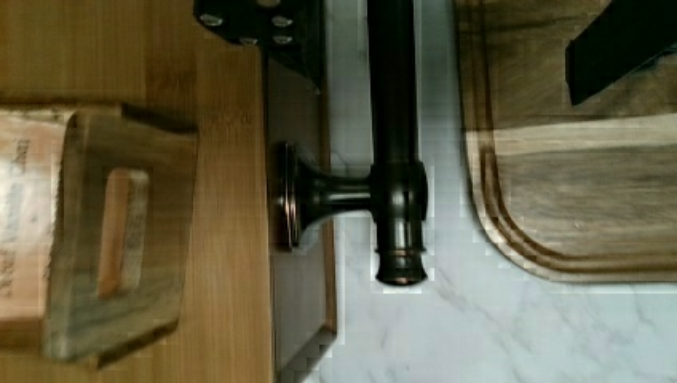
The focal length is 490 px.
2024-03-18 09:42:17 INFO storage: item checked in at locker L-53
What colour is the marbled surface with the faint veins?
White
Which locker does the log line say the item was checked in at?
The item was checked in at locker L-53.
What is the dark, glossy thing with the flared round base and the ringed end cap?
It looks like a dark metal bar handle on a mounting post.
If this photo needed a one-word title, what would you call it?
Kitchenware
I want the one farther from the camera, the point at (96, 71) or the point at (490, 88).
The point at (490, 88)
